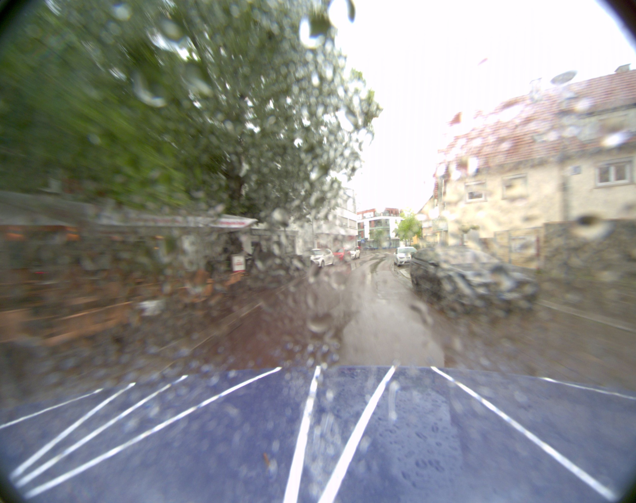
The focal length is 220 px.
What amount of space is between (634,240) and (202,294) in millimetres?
13872

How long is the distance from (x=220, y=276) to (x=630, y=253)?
48.8 feet

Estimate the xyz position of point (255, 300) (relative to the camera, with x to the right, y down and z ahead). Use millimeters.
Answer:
(-2054, 1496, 7185)

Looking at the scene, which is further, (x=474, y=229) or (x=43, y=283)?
(x=474, y=229)

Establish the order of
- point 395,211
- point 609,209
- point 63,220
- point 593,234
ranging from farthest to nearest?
point 395,211, point 609,209, point 593,234, point 63,220

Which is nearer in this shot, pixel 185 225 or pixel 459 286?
pixel 459 286

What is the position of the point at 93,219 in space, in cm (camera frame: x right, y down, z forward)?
(-473, -72, 467)

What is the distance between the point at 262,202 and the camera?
1147 centimetres

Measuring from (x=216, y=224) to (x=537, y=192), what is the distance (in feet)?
54.3

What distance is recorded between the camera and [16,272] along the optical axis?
25.7 ft

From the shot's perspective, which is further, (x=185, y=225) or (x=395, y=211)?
(x=395, y=211)

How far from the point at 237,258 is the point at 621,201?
60.5 feet

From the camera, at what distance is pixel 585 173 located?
11.6 metres

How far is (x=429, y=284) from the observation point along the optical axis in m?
6.82

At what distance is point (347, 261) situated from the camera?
22.3 metres

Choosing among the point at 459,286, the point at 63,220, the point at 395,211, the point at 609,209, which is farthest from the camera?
the point at 395,211

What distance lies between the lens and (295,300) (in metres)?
7.16

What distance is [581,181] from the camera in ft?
38.1

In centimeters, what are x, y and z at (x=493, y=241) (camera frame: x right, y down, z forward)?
(962, -67, 1231)

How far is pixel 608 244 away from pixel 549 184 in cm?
614

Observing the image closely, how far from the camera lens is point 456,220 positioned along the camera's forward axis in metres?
14.5

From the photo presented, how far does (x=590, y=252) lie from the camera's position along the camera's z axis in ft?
26.4

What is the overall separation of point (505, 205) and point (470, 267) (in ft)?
35.9
